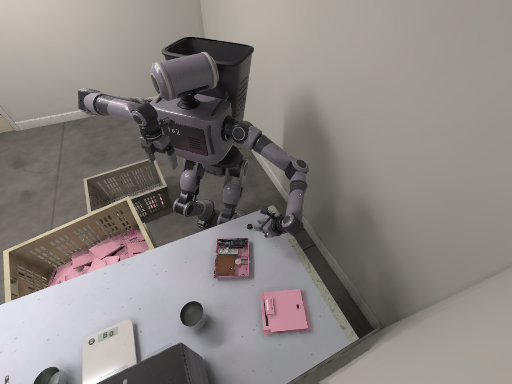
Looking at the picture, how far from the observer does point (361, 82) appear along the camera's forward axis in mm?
992

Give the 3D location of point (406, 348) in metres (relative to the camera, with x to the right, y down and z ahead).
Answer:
(0.294, 0.306, 0.455)

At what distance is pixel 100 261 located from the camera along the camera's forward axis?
130.6cm

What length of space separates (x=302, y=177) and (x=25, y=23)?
10.081 feet

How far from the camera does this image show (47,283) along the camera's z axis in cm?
129.1

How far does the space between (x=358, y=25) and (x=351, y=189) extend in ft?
2.427

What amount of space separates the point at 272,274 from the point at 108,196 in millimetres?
1790

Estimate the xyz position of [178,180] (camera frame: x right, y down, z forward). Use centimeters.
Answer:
(-75.3, -11.2, 226.2)

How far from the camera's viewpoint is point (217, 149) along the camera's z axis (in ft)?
3.507

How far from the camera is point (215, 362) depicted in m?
0.732

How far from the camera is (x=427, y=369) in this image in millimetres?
273

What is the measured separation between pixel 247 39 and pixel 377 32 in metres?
1.271

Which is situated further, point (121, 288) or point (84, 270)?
point (84, 270)

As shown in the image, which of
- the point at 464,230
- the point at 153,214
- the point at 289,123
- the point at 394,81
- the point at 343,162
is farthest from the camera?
the point at 153,214

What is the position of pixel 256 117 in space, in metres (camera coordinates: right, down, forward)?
(0.005, -0.695, 2.171)

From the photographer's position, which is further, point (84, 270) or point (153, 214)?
point (153, 214)

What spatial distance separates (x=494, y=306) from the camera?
37.4cm

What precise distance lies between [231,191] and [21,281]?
1114 millimetres

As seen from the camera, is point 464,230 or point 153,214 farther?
point 153,214

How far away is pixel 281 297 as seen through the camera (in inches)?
33.36

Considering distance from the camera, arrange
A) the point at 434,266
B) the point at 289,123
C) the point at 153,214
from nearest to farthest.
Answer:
the point at 434,266 < the point at 289,123 < the point at 153,214

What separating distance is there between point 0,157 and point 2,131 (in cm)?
50.1

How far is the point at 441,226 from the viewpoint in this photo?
2.845 feet
